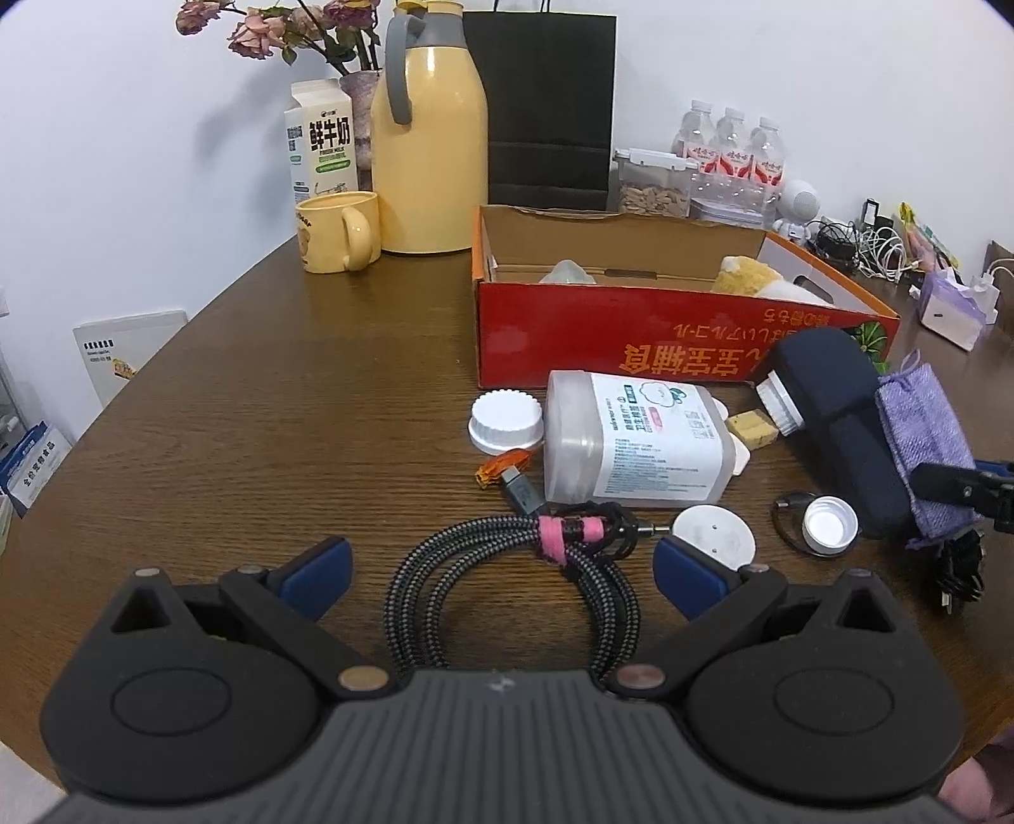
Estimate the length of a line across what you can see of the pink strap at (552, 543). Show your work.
True span ≈ 1.8 cm
Edges: (550, 516), (554, 562)
Span in pixels = √((554 - 550)² + (562 - 516)²) = 46 px
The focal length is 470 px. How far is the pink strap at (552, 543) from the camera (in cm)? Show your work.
Distance = focal length × true span / span in pixels = 470 × 1.8 / 46 = 18.4 cm
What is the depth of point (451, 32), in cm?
38.8
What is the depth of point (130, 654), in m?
0.050
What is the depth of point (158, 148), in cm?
60.3
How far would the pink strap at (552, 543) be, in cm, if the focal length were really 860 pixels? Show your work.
Distance = focal length × true span / span in pixels = 860 × 1.8 / 46 = 33.7 cm
